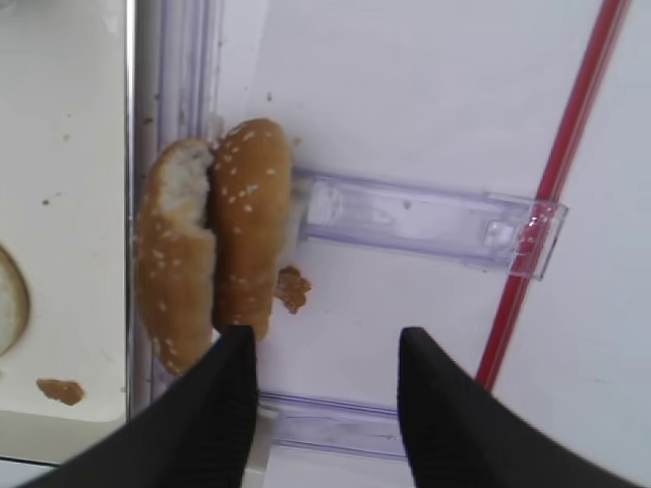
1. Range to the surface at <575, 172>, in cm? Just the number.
22.6
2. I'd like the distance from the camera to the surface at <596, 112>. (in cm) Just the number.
21.6
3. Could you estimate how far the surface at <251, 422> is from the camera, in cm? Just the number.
11.3
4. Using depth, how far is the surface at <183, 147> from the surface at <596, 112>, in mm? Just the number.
173
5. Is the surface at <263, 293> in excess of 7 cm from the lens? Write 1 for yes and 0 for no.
1
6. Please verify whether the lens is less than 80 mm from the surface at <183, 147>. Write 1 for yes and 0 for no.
0
